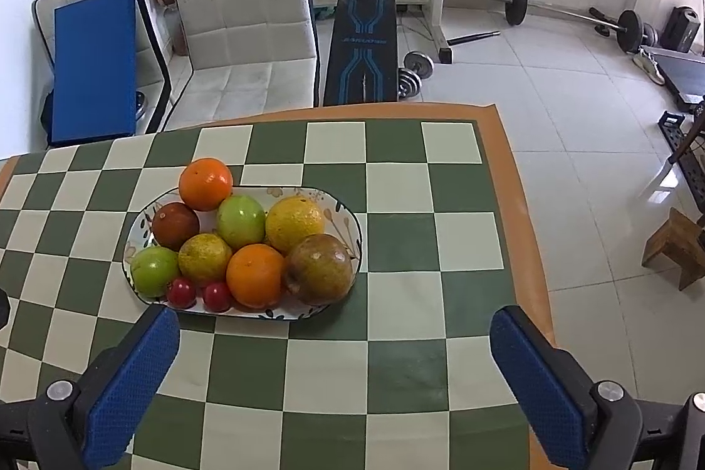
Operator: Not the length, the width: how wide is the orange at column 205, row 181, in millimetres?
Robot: 62 millimetres
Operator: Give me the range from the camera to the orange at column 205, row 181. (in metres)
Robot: 0.407 metres
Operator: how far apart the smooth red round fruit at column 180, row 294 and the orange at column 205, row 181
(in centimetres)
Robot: 12.5 centimetres
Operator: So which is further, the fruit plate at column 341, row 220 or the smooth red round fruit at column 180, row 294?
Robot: The fruit plate
